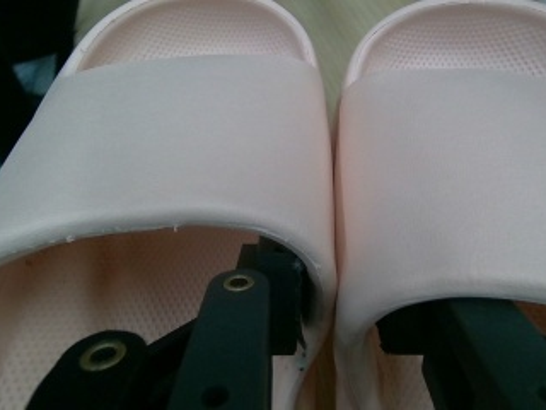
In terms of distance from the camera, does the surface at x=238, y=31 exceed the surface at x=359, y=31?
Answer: no
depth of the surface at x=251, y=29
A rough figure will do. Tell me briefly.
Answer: Close to 153 millimetres.
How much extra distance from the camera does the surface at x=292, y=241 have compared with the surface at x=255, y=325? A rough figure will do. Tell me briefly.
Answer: Roughly 21 millimetres farther from the camera.
